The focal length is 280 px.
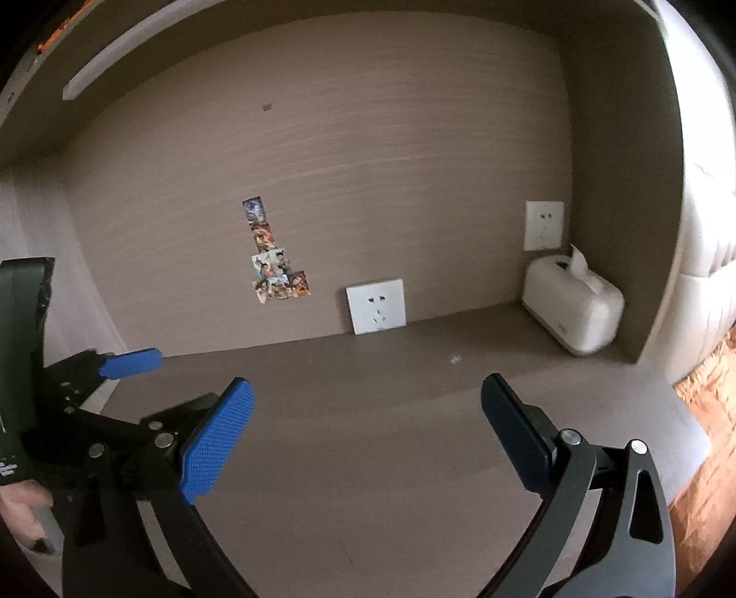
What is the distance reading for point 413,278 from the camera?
422 mm

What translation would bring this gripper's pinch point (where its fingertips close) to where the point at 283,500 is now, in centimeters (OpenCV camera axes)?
(-8.4, 16.1, 9.0)

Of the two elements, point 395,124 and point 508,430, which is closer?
point 508,430

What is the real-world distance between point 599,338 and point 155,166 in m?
0.690

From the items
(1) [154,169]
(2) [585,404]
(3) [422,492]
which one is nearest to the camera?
(3) [422,492]

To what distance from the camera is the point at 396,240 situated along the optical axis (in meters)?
0.391

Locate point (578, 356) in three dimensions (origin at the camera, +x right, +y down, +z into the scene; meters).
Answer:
(0.304, 0.078, 0.315)

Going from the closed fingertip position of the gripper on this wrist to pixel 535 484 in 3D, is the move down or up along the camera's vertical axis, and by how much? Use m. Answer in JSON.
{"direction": "down", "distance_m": 0.018}

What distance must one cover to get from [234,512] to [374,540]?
145 millimetres

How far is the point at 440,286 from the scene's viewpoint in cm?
43.3

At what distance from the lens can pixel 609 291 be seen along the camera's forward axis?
0.280 meters

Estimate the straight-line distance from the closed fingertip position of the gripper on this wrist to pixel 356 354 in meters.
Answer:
0.284

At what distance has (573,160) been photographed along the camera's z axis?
1.085 ft

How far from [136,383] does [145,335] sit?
99mm

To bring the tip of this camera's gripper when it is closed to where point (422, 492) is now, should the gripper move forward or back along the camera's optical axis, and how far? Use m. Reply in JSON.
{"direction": "forward", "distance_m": 0.086}

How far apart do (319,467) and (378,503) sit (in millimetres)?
75

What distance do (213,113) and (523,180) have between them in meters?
0.460

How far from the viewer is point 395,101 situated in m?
0.295

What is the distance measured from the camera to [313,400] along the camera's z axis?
33.9cm

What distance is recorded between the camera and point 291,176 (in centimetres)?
33.5

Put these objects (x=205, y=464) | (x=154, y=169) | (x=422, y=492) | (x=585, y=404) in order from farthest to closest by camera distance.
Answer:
(x=154, y=169) → (x=585, y=404) → (x=422, y=492) → (x=205, y=464)

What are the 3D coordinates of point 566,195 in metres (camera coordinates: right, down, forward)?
(0.338, -0.181, 0.364)

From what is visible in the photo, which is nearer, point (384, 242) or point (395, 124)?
point (395, 124)

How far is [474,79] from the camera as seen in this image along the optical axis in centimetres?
27.8

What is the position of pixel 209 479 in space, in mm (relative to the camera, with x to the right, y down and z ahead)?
(-49, 55, 64)

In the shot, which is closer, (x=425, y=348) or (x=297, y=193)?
(x=297, y=193)

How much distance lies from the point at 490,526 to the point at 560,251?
44.2 cm
